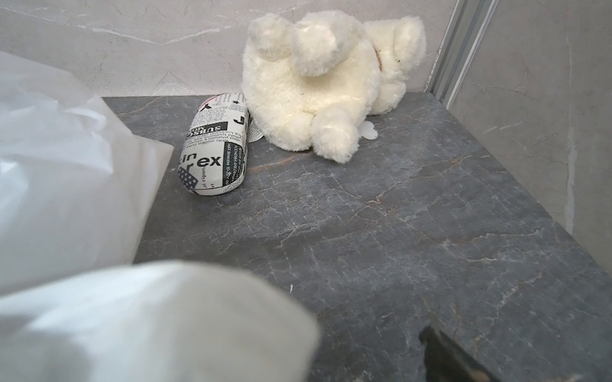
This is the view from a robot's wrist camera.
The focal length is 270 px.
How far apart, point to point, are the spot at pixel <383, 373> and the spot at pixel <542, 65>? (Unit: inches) 15.1 in
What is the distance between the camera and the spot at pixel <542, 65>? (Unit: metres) 0.336 m
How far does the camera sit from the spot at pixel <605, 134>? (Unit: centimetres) 28.1 cm
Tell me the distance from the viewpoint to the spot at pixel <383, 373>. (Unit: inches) 6.6 in
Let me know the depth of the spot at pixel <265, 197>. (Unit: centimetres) 25.9 cm
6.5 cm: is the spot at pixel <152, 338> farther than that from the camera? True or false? True
